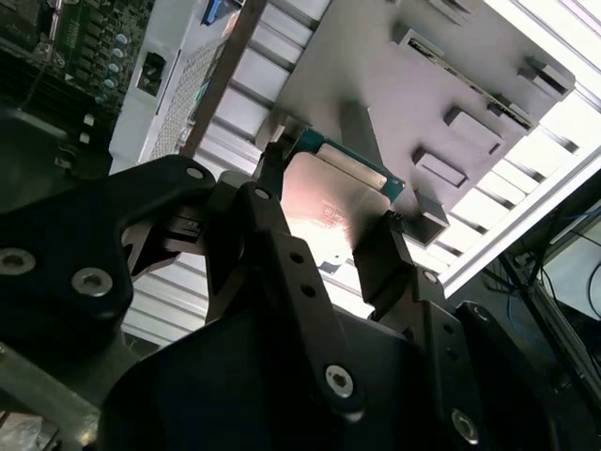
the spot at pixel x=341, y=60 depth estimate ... 0.32m.
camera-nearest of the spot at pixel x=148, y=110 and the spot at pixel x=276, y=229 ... The spot at pixel x=276, y=229.
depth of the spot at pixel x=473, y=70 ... 0.32m.
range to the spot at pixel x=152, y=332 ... 0.56m.
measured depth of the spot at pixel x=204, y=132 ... 0.35m.
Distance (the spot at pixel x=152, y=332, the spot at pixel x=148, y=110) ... 0.45m.
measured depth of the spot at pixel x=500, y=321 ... 1.69m.
